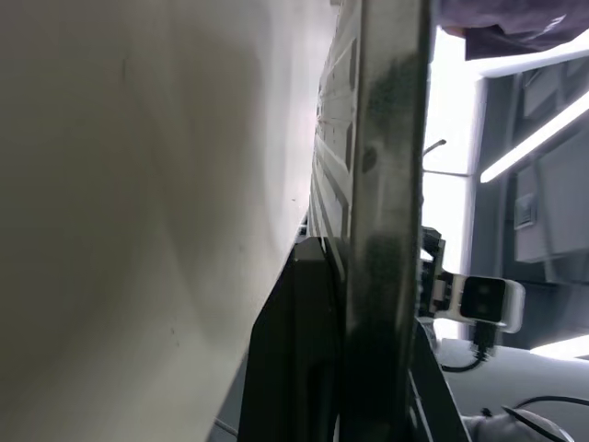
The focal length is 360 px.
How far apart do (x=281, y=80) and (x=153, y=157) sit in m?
0.128

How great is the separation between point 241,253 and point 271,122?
0.078 metres

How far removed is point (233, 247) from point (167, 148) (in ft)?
0.248

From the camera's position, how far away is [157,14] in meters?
0.101

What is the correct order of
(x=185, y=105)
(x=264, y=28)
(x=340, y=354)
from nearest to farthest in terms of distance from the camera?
(x=340, y=354) → (x=185, y=105) → (x=264, y=28)

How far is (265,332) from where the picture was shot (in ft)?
0.216

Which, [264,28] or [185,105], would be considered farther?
[264,28]

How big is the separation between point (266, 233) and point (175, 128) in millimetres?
126

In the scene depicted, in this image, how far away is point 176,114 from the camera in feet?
0.383

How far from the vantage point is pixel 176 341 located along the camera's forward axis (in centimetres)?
14.0

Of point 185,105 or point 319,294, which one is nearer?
point 319,294

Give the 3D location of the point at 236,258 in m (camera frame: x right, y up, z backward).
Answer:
(-0.030, -0.019, -0.189)

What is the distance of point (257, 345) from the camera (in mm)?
65

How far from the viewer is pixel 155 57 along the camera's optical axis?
10.3cm

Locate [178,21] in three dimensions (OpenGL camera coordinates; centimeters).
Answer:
(-3.5, 6.1, -11.0)

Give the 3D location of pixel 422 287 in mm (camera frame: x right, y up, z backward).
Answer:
(122, -63, -345)

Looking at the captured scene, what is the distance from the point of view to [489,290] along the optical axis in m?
0.328

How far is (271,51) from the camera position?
0.191 m

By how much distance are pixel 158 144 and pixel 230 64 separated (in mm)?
57

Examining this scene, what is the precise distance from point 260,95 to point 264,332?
0.487 feet

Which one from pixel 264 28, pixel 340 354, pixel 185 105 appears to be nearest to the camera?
pixel 340 354

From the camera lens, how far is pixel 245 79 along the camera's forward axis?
16.5 cm
